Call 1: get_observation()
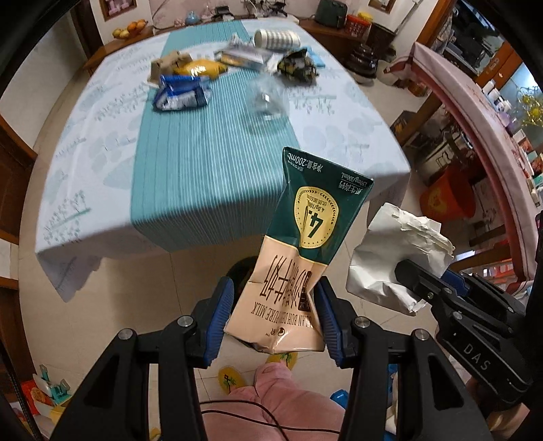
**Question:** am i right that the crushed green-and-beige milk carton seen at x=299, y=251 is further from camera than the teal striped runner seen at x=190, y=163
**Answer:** no

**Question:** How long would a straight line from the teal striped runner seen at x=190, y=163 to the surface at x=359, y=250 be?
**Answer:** 21.7 centimeters

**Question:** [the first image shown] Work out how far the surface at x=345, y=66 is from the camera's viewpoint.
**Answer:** 128.7 centimeters

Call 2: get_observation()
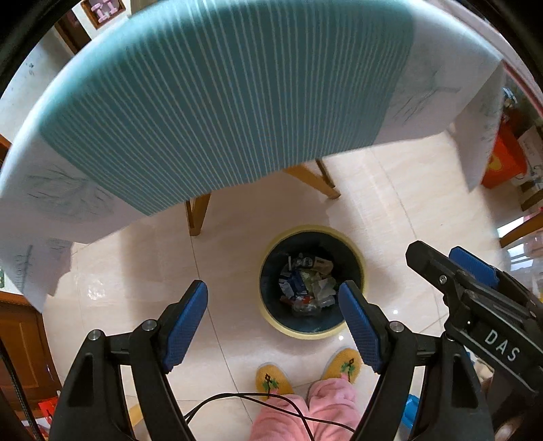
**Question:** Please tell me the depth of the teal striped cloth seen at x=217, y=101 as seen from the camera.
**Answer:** 9.6 centimeters

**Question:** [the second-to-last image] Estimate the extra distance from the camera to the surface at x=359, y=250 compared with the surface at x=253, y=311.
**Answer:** 6.1 centimeters

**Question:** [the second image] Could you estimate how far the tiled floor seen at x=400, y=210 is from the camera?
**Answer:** 66.0 centimeters

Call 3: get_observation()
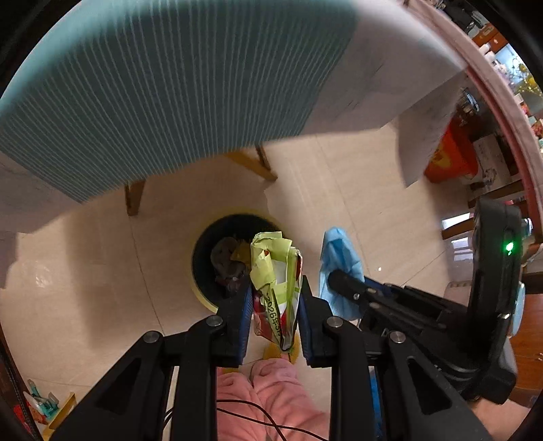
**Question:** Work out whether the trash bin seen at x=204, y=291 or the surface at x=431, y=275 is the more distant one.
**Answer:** the surface at x=431, y=275

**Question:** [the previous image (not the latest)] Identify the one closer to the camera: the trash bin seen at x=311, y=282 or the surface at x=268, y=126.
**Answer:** the surface at x=268, y=126

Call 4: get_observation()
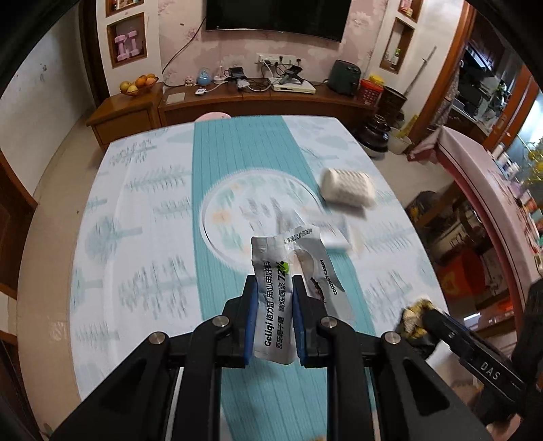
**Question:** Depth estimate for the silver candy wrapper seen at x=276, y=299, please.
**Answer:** 10.9 centimeters

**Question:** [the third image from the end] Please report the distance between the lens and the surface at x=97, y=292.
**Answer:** 69.6 centimeters

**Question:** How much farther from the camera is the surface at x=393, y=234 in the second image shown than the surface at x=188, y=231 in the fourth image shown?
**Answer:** 34.0 centimeters

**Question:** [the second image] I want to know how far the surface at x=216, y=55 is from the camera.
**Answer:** 7.0 centimeters

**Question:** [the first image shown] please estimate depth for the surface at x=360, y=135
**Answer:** 28.3 centimeters

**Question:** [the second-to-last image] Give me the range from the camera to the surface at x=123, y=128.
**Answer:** 9.6 centimeters

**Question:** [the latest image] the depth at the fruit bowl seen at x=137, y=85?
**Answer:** 87.8 centimeters

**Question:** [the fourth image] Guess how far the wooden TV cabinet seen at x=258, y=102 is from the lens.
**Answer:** 124.4 centimeters

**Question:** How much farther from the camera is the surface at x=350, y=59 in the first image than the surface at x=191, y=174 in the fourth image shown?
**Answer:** 86.3 centimeters

